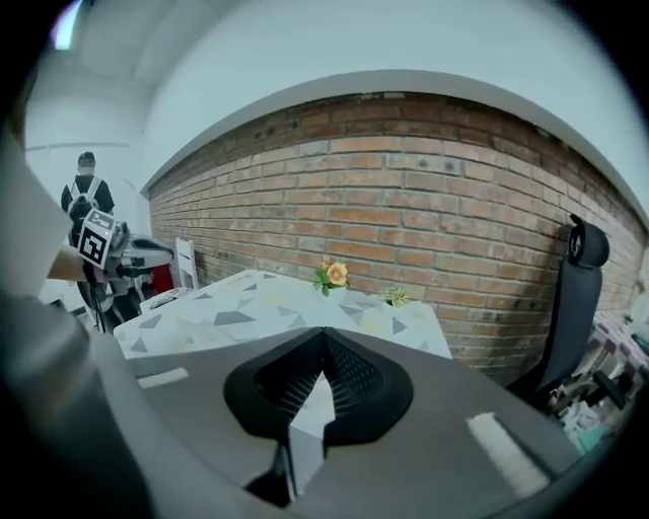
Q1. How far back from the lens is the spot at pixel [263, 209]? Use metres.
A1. About 0.614 meters.

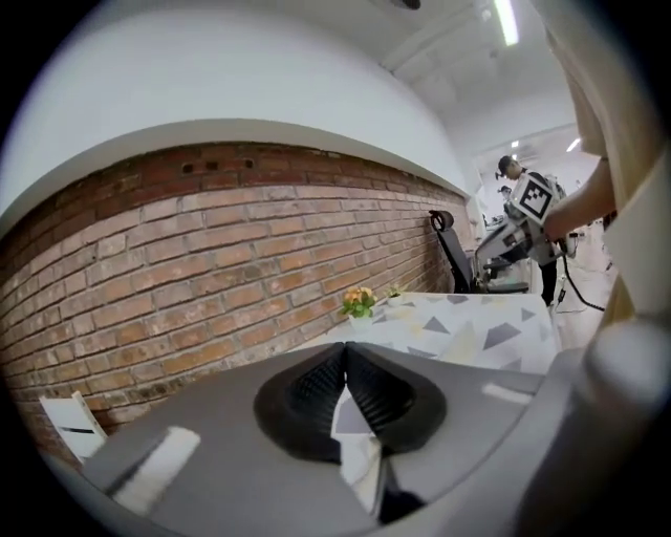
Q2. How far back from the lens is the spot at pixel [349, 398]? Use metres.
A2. About 0.246 meters.

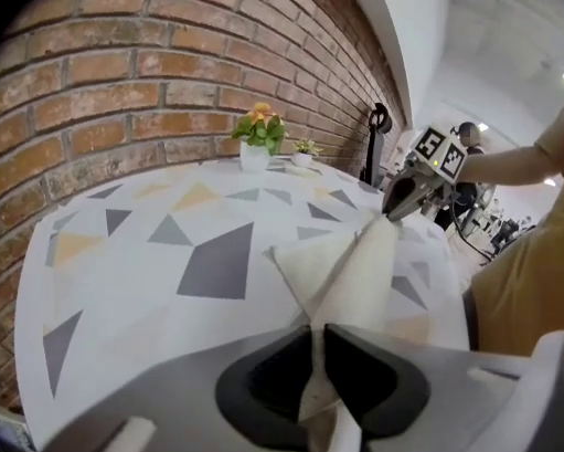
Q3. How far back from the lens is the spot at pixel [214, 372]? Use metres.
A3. About 0.087 meters.

